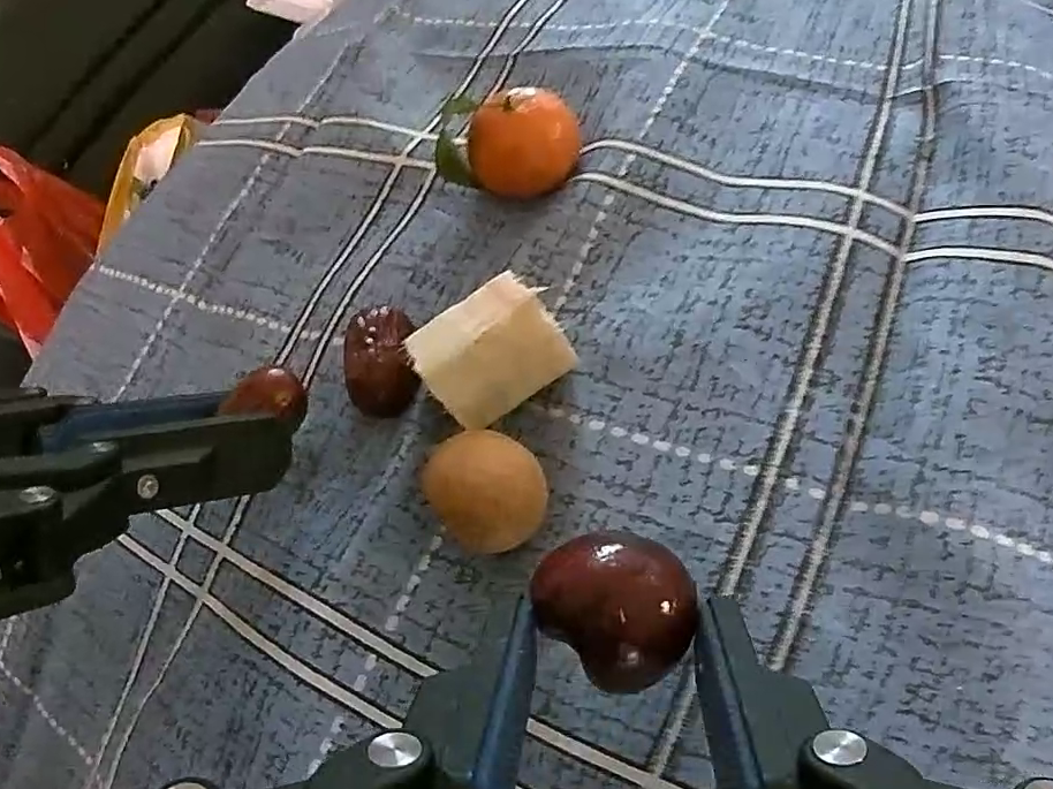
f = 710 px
Q: Does the dark cherry at column 613, row 594 measure less than 0.063m from side to side?
[a] Yes
[b] No
A: [a]
Q: If you measured from the camera, would the dark cherry at column 613, row 594 or the dark red round fruit at column 267, row 392 be closer?
[a] the dark cherry
[b] the dark red round fruit
A: [a]
